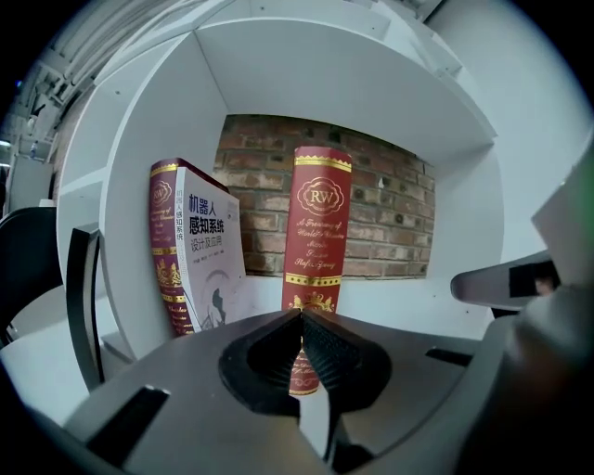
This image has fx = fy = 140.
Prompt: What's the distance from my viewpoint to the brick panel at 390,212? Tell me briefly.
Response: Depth: 0.431 m.

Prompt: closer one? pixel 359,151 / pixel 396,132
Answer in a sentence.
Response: Pixel 396,132 is closer.

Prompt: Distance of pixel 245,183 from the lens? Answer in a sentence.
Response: It's about 0.378 m away.

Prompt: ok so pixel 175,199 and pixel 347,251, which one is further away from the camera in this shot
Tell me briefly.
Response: Farther: pixel 347,251

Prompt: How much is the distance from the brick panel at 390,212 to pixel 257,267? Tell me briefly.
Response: Looks like 0.473 m.

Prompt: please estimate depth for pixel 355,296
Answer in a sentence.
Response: Its depth is about 0.357 m.

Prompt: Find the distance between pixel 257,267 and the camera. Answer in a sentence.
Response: It's 0.399 m away.

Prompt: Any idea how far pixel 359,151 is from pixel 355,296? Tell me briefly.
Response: approx 0.454 m

